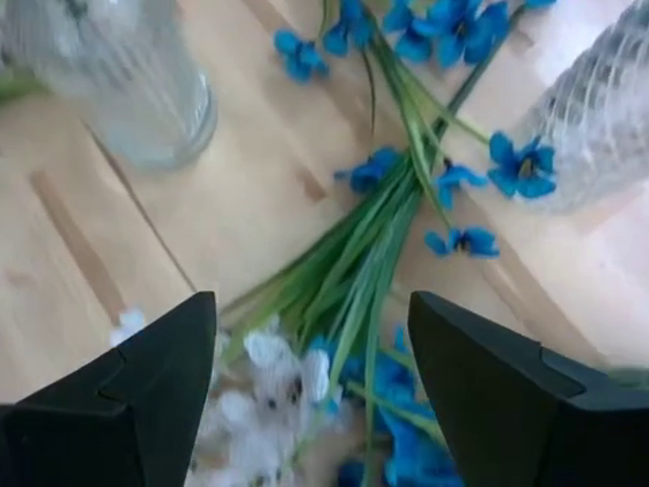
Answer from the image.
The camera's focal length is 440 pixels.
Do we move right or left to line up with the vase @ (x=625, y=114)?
Right

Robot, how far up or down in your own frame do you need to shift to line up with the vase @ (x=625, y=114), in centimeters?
Up: 4.5cm

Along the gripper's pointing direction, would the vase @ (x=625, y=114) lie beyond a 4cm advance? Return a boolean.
True

